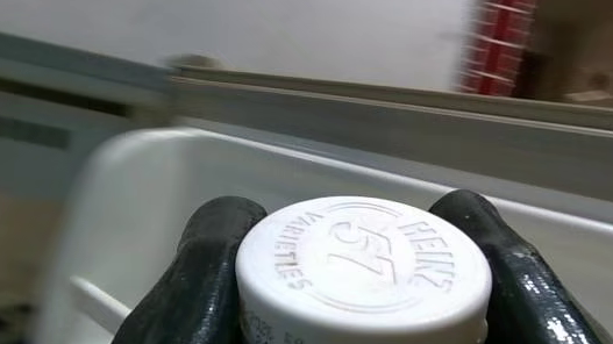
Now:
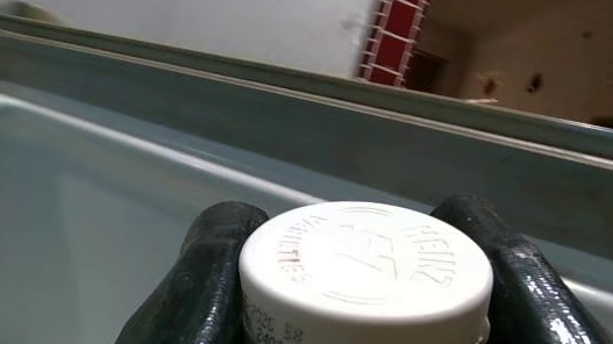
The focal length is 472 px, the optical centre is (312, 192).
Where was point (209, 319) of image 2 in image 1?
on the gripper
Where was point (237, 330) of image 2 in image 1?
on the gripper
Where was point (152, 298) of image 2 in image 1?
on the gripper
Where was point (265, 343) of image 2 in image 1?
on the gripper
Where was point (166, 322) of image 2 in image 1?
on the gripper
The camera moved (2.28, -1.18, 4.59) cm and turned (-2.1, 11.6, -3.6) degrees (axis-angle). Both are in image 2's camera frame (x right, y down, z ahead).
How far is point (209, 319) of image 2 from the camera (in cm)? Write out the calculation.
Match in image 1: it moves with the camera, so can't triangulate
Depth by eye ~ 5.9 cm
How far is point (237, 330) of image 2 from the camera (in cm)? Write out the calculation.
Match in image 1: it moves with the camera, so can't triangulate
Depth by eye ~ 6.2 cm
